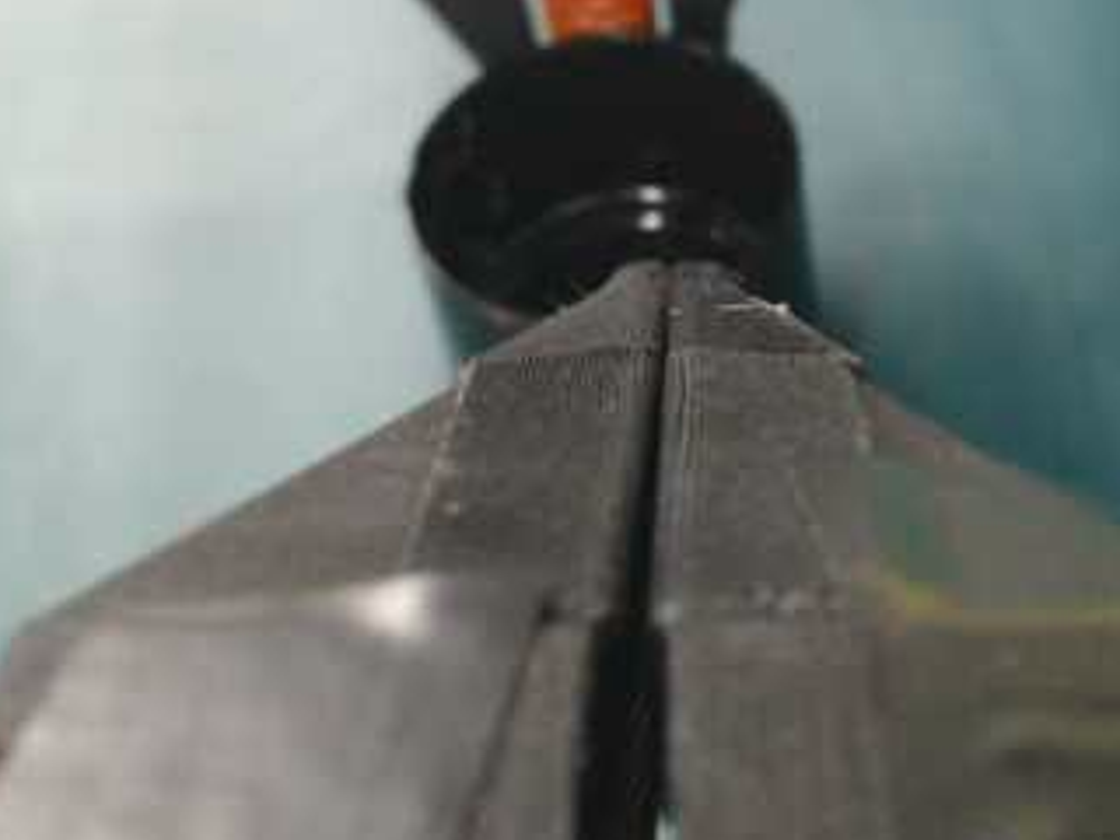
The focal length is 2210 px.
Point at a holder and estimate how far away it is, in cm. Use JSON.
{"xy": [603, 166], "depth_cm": 43.4}
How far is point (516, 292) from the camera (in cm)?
42.3
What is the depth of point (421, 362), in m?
0.455
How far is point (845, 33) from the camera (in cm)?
50.9
